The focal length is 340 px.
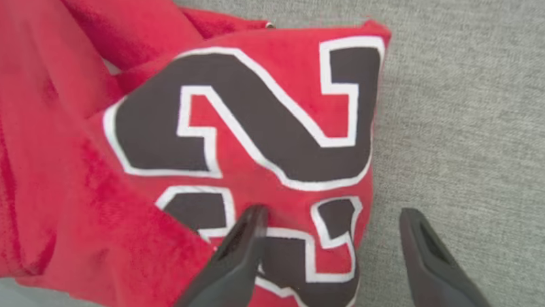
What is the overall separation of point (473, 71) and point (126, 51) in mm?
141

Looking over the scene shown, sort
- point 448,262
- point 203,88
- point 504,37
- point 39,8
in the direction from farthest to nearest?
point 39,8, point 504,37, point 203,88, point 448,262

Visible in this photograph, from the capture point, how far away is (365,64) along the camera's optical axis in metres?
0.091

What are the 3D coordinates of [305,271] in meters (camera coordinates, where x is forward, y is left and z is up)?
(0.099, -0.010, -0.036)

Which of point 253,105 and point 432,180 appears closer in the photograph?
point 253,105

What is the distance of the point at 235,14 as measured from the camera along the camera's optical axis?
0.164 m

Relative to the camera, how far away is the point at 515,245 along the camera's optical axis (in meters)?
0.112

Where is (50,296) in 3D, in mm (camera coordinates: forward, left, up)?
(211, 135, -87)

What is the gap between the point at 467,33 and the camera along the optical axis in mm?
124

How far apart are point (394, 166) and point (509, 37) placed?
0.064m

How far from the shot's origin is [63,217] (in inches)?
6.32

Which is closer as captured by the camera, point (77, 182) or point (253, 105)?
point (253, 105)

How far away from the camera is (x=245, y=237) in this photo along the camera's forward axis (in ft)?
0.291

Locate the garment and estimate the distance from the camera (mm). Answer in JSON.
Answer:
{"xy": [88, 165], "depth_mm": 154}

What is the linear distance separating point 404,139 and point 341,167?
0.053 metres

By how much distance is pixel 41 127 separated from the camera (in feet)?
0.559

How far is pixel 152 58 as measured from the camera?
0.148 m
